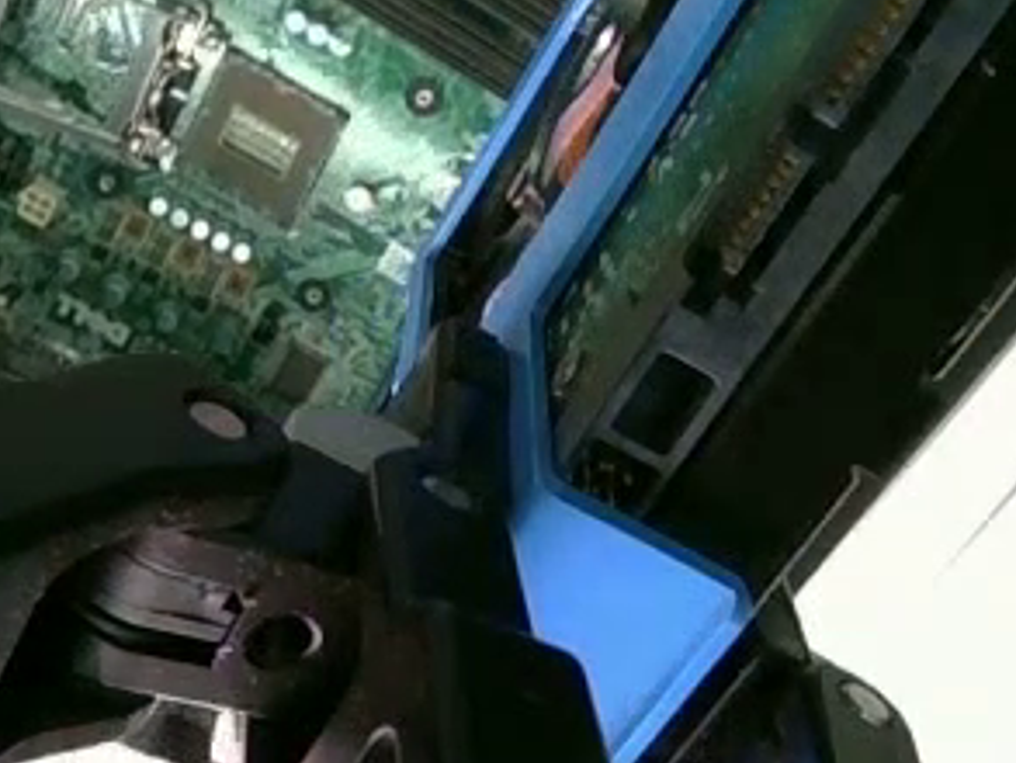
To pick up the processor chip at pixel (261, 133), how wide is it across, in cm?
4.0 centimeters
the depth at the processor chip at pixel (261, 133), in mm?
428 millimeters
